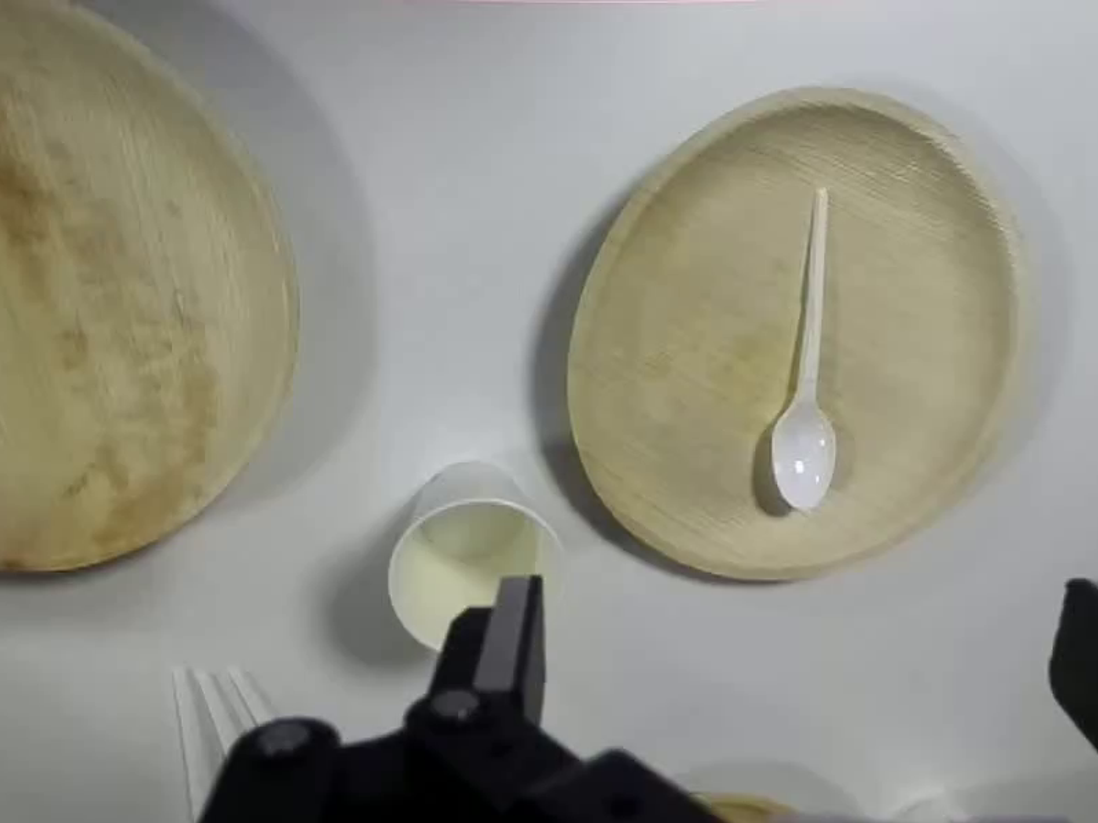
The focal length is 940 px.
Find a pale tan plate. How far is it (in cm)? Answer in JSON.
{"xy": [679, 346], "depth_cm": 48.0}
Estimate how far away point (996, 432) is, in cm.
51.3
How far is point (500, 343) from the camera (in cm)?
46.9
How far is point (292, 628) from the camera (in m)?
0.501
